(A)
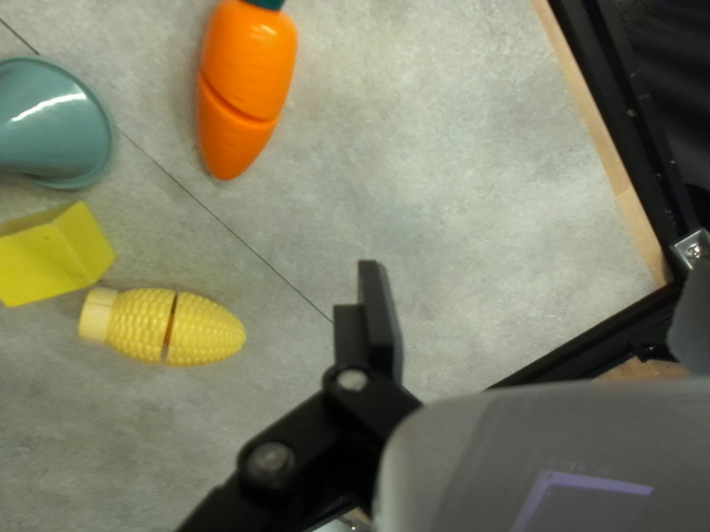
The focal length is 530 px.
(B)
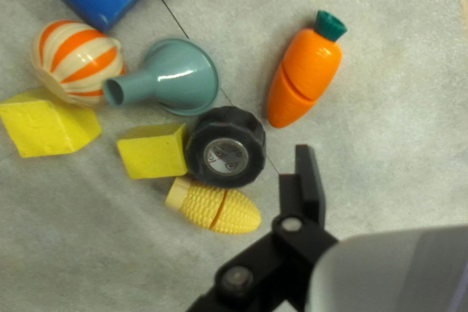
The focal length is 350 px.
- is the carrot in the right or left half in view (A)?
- Left
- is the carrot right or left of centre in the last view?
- Right
